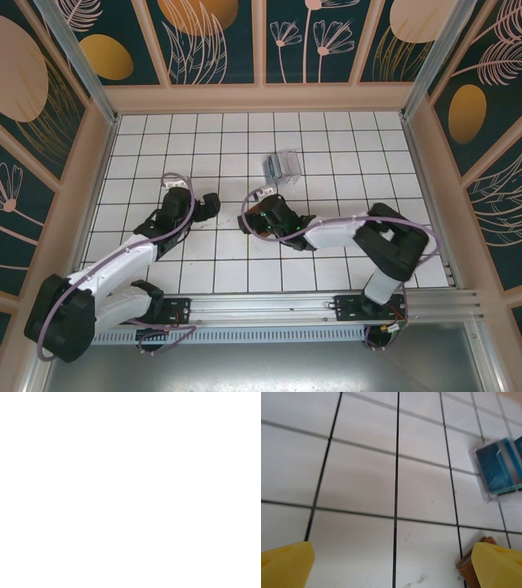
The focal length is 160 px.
Input: Left or right: which way must the jaws travel to line up with the blue cards at pixel x=496, y=467?
Output: Right for the blue cards at pixel x=496, y=467.
Input: In this picture, how far from the camera is the blue cards at pixel x=496, y=467? No need to be exact.
Output: I'd estimate 11 inches.
